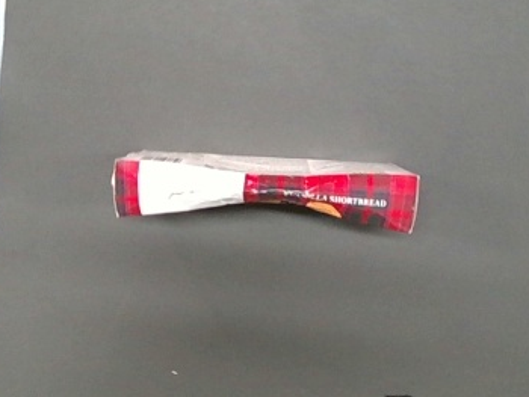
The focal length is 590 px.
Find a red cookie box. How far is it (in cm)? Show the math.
Location: (269, 192)
Opposite edges: (112, 181), (418, 199)
Apparent size = √((418 − 112)² + (199 − 181)²) = 307 px
True size ≈ 21.5 cm
Depth = focal length × true size / apparent size = 590 × 21.5 / 307 = 41.3 cm
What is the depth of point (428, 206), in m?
0.510
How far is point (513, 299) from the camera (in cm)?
52.5
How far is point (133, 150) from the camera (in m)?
0.509
